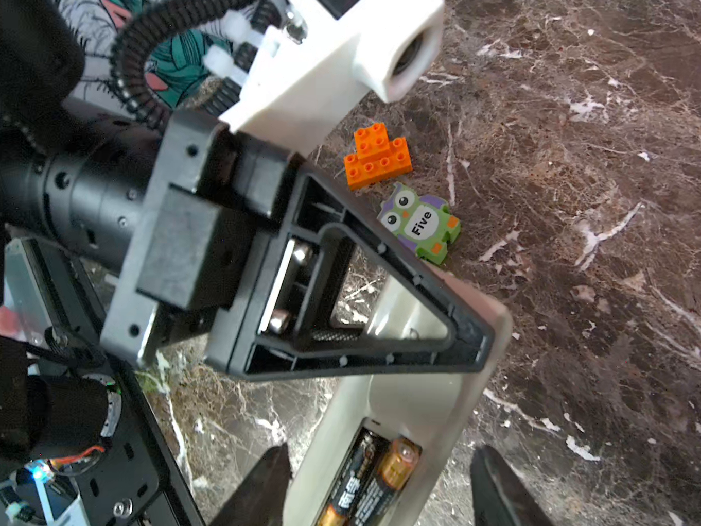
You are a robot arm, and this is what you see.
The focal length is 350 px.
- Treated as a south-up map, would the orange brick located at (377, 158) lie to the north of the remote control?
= no
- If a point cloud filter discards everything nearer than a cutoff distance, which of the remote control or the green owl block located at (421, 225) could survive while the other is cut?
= the green owl block
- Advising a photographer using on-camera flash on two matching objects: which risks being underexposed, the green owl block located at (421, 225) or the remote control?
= the green owl block
